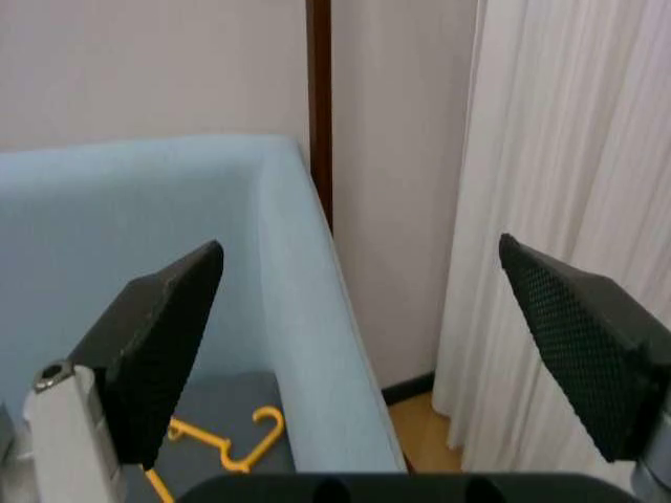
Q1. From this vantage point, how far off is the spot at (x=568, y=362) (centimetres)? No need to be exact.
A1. 9 centimetres.

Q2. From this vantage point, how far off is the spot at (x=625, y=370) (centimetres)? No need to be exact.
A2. 7 centimetres.

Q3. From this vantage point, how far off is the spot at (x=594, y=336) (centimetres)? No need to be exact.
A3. 8 centimetres.

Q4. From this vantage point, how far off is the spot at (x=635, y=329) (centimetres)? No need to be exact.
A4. 7 centimetres.

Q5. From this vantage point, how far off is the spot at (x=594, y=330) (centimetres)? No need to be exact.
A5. 8 centimetres.

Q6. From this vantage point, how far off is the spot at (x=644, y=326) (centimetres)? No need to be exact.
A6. 8 centimetres.

